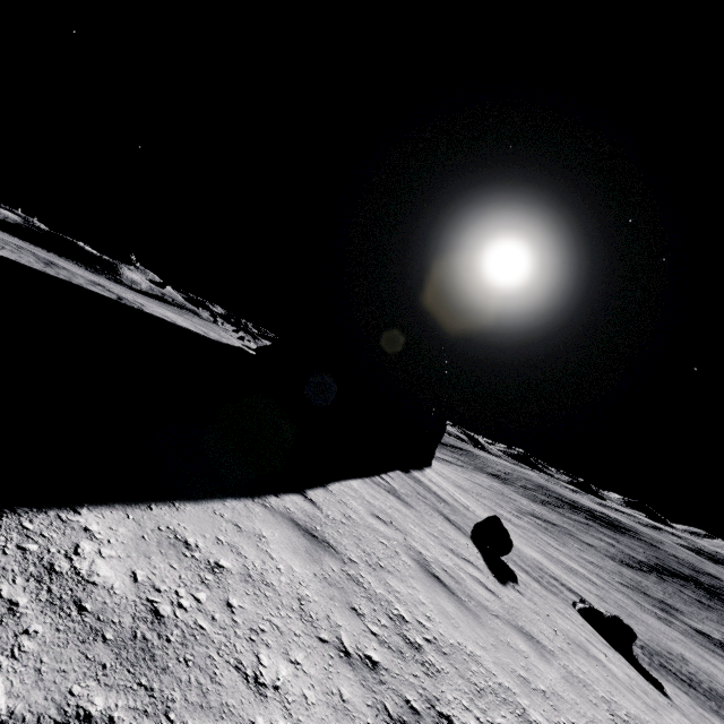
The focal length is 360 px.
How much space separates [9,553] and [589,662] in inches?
341

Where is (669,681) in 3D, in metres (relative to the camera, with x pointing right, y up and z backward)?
(9.62, -10.01, -11.34)

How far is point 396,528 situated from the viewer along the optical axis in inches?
258

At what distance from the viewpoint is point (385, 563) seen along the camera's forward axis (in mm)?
4668

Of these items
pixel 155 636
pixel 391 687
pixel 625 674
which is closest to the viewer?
pixel 155 636

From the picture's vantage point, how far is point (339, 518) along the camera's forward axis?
5160 mm

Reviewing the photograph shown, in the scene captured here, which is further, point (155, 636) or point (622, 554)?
point (622, 554)

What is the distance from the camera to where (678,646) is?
61.0ft

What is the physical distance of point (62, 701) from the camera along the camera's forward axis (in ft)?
4.34

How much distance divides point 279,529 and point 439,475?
25.9 m

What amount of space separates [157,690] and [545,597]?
11.5 metres

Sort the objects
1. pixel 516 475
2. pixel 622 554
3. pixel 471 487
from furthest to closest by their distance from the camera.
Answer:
1. pixel 516 475
2. pixel 622 554
3. pixel 471 487

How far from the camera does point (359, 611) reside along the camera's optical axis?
3.23m

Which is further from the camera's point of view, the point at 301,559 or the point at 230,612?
the point at 301,559

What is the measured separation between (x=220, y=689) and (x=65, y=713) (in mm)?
672

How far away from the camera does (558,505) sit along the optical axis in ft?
177

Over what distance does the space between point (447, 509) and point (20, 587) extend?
13.4 m

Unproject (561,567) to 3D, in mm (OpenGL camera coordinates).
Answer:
(11669, -12000, -21156)

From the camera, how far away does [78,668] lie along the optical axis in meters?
1.45

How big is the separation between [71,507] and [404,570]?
4053 millimetres

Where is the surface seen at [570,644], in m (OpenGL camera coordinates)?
(3.79, -5.13, -6.58)

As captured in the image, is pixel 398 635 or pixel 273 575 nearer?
pixel 273 575

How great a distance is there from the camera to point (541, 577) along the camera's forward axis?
13961 millimetres
